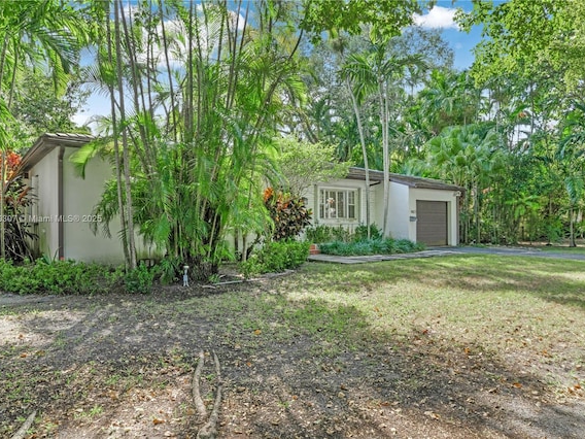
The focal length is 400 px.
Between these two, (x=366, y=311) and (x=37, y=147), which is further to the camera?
(x=37, y=147)

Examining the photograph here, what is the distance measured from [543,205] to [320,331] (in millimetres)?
18118

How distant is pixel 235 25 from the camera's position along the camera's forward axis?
736cm

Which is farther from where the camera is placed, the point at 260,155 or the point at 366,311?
the point at 260,155

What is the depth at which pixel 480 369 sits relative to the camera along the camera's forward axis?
11.7 feet

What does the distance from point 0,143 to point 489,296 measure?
10.3 meters

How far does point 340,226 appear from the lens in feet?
48.5

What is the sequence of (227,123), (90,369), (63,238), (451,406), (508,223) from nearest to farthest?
(451,406) → (90,369) → (227,123) → (63,238) → (508,223)

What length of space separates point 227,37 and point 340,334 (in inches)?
236

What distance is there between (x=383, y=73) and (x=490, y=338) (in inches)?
422

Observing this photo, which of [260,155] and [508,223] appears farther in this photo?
[508,223]

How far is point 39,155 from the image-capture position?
1025 cm

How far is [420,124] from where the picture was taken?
2414 cm

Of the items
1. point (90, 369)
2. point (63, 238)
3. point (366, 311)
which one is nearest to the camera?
point (90, 369)

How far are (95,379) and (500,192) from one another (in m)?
18.8

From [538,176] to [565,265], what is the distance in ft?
28.9

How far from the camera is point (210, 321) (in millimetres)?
5126

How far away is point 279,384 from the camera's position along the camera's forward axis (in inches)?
127

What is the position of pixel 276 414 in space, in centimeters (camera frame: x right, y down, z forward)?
(-11, 135, 275)

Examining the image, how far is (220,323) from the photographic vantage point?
503cm

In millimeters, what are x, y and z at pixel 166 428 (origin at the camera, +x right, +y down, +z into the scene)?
(-810, 1341, 2568)

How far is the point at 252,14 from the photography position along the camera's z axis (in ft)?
24.3

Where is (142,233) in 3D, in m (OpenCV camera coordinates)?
(-2.67, 0.25, 7.14)
